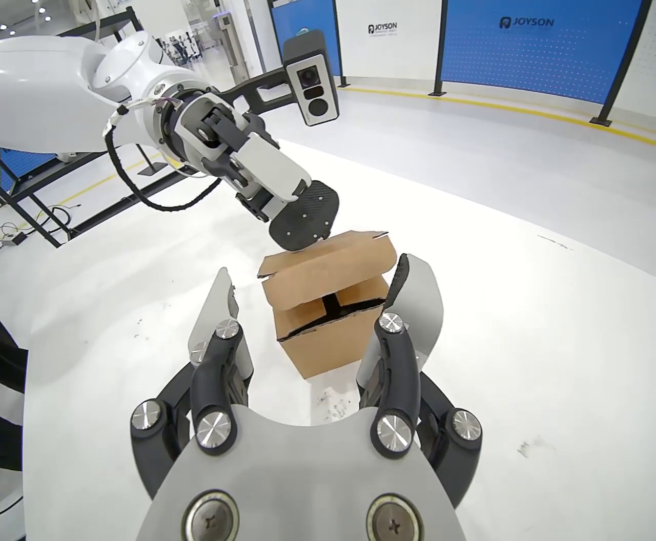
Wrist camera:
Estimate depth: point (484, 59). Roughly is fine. Around 80 inches
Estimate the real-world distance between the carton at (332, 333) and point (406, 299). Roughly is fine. Around 4 inches
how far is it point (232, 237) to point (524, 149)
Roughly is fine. Around 83 inches
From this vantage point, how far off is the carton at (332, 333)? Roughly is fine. Around 7 inches
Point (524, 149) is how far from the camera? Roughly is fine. Around 61 inches
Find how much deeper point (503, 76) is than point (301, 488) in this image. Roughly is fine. Around 76 inches
